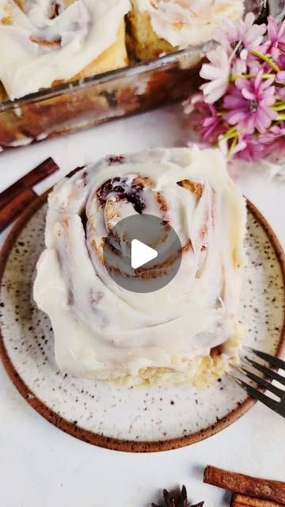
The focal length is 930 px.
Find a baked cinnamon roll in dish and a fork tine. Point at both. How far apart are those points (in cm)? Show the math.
Baked cinnamon roll in dish: at (160, 315), depth ≈ 41.2 cm
Fork tine: at (256, 394), depth ≈ 43.8 cm
Difference in the image plane ≈ 6.0 cm
Depth difference = 43.8 - 41.2 = 2.6 cm
Total distance = sqrt(difference in the image plane^2 + depth difference^2) = sqrt(6.0^2 + 2.6^2) = 6.5 cm
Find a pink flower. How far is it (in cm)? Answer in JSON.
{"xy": [251, 104], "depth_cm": 46.6}
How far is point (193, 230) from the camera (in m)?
0.418
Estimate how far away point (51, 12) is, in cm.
48.6
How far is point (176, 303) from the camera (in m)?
0.412
